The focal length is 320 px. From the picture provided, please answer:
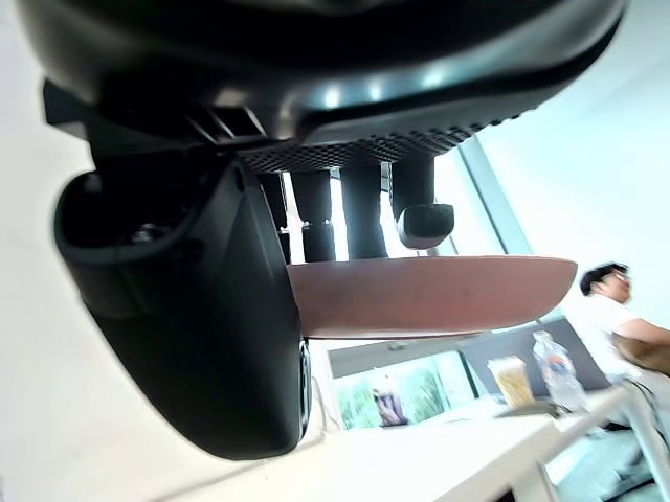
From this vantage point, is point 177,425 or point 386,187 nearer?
point 177,425

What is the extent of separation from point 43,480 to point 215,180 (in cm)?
80.3

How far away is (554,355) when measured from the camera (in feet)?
2.25

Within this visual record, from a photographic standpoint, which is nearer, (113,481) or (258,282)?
(258,282)

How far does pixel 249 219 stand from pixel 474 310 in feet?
0.26

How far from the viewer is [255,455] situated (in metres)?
0.07

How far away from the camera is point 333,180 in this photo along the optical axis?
0.15 m

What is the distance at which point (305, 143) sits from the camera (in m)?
0.06

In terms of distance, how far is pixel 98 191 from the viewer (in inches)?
1.98

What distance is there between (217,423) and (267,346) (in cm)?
1.7

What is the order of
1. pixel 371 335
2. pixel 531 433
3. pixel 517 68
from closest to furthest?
pixel 517 68, pixel 371 335, pixel 531 433

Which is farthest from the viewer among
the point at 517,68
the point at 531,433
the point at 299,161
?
the point at 531,433

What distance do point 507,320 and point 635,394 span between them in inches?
34.02

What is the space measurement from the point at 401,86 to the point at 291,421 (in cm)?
7.3

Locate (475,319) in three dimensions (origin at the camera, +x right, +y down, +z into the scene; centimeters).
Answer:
(4.5, 2.1, 10.4)

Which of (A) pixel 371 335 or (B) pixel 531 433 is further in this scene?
(B) pixel 531 433

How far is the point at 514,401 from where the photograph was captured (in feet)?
2.54

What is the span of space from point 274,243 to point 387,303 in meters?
0.05

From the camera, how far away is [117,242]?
48 millimetres

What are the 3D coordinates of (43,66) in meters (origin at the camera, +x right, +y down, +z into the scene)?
(-0.043, -0.028, 0.045)

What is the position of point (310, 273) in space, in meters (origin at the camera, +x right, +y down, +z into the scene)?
(-0.010, 0.006, 0.105)

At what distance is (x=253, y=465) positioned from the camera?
0.74 m

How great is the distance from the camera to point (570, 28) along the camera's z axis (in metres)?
0.04
